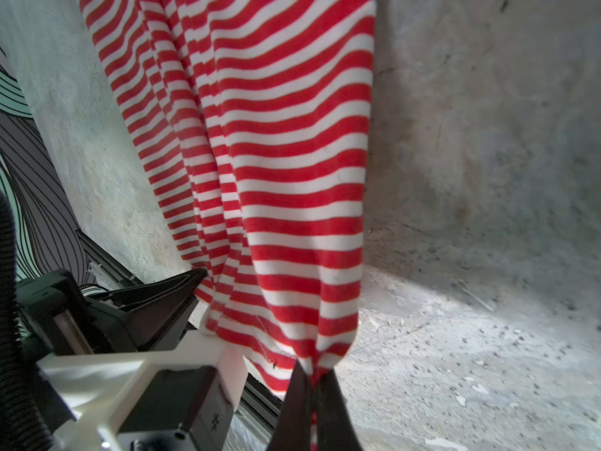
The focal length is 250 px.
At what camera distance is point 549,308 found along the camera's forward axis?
8.0 cm

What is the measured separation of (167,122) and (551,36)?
7.33 inches

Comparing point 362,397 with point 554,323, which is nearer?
point 554,323

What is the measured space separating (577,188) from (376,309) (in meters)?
0.085

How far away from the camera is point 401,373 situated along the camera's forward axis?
13.0 cm

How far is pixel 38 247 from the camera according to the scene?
19.68 inches

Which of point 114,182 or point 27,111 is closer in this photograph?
point 114,182

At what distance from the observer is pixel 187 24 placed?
12.5cm

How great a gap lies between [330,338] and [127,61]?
20.4 centimetres

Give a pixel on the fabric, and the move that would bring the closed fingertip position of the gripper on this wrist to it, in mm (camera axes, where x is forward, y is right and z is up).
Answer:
(293, 156), offset (7, -6, 75)

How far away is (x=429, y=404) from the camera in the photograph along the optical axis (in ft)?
0.415

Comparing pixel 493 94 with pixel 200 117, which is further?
pixel 200 117

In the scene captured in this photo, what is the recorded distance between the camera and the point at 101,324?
0.151 m

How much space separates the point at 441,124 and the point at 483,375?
0.097m

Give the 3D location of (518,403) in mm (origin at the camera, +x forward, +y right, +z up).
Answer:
(97, 87, -66)

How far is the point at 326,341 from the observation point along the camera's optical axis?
0.285ft

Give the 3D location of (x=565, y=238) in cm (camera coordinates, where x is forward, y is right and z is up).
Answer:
(7.1, 7.8, -0.4)

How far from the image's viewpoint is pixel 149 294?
0.201 meters
